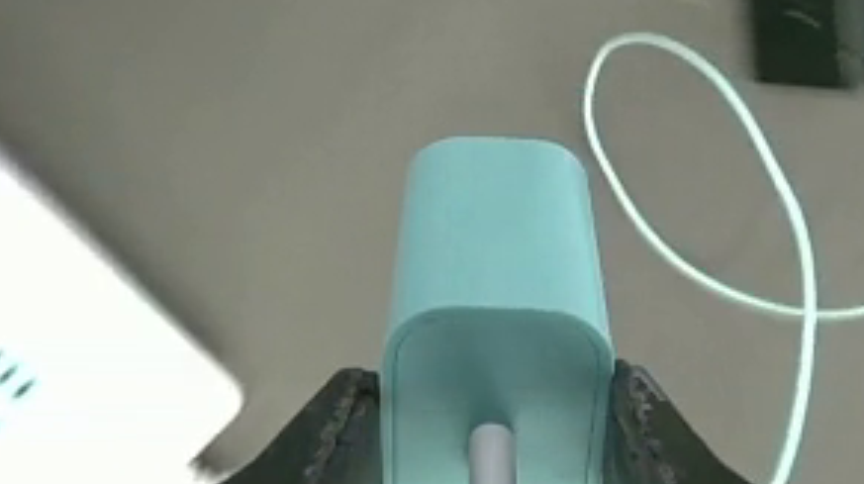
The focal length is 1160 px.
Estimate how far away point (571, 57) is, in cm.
43.7
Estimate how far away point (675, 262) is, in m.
0.477
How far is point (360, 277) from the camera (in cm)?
41.4
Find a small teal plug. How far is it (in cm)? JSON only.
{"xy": [500, 304], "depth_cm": 13.1}
